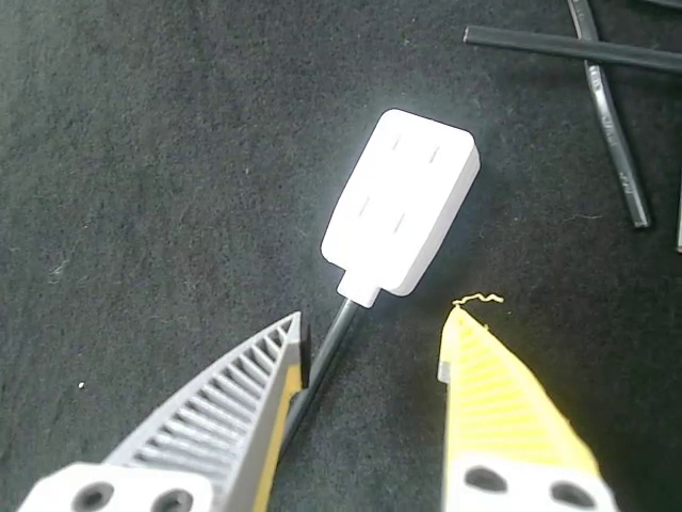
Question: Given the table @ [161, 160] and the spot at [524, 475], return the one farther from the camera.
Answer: The table @ [161, 160] is farther.

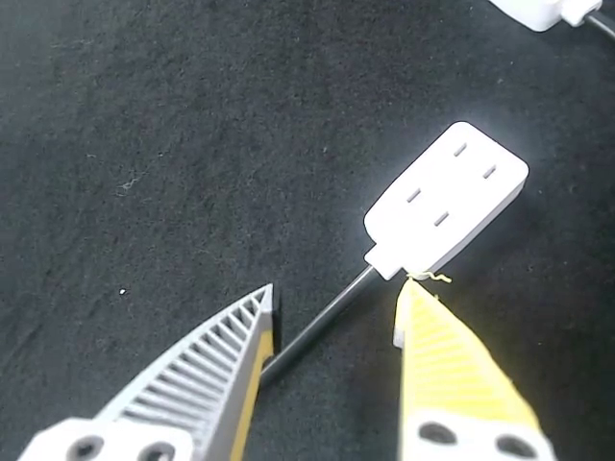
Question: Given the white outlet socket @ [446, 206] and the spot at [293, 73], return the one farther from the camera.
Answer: The spot at [293, 73] is farther.

